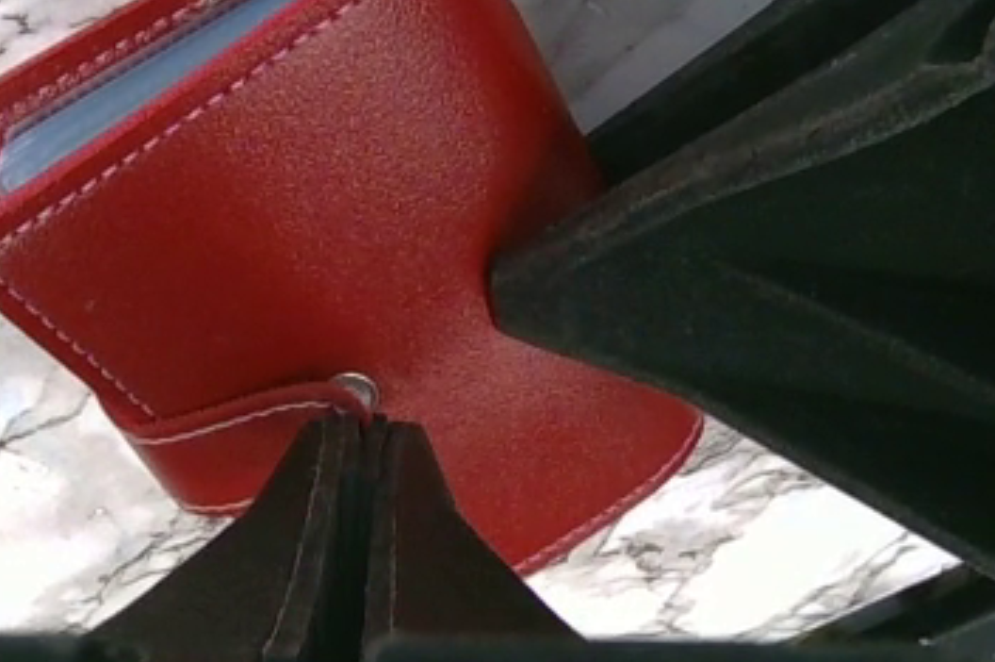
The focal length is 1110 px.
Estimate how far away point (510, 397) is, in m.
0.167
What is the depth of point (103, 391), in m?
0.147
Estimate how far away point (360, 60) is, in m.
0.131
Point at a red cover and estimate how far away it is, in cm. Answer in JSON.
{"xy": [286, 227], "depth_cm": 13.9}
